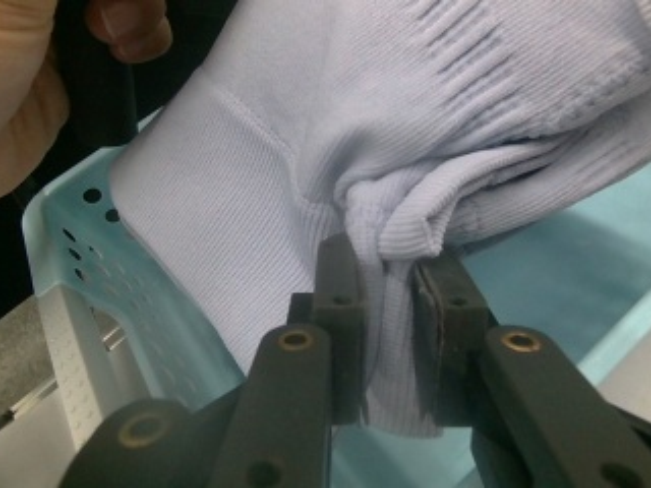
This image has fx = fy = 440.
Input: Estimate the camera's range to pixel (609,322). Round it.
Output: 18cm
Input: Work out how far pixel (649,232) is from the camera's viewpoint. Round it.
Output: 20cm
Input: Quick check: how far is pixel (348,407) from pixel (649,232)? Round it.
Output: 19cm
